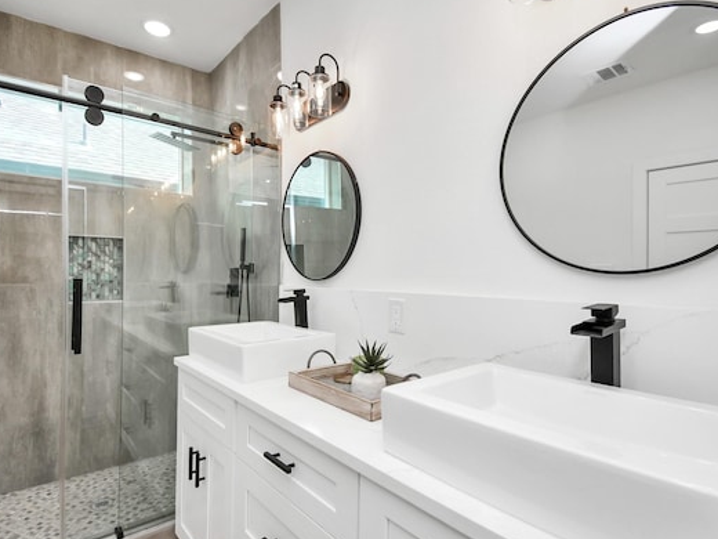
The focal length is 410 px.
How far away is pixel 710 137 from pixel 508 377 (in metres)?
0.65

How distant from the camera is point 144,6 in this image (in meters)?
2.12

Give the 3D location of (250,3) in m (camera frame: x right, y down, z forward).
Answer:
(-0.58, -1.41, 2.15)

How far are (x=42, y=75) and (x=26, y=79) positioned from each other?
0.32 ft

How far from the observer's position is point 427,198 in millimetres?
1384

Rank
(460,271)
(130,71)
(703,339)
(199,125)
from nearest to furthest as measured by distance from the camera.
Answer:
1. (703,339)
2. (460,271)
3. (199,125)
4. (130,71)

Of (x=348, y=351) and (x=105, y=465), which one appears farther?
(x=105, y=465)

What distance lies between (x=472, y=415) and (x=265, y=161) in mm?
1854

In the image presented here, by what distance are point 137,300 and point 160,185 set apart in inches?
21.8

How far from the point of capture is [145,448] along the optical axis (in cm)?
187

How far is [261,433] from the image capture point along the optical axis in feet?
3.78

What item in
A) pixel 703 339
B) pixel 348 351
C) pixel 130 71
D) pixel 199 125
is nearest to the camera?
pixel 703 339

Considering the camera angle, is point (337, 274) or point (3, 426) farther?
point (3, 426)

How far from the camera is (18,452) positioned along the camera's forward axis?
216cm

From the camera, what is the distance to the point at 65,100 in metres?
1.73

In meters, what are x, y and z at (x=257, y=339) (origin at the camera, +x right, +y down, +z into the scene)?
(-0.42, 0.29, 1.63)

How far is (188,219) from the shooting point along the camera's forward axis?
196 cm

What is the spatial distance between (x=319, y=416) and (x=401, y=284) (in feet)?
1.93

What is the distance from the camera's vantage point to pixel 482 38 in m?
1.24

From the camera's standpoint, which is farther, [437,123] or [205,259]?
[205,259]

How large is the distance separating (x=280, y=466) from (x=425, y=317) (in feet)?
2.07

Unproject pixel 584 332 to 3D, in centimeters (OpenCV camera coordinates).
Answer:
(45, 13, 84)

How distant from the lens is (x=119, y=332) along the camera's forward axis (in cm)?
192
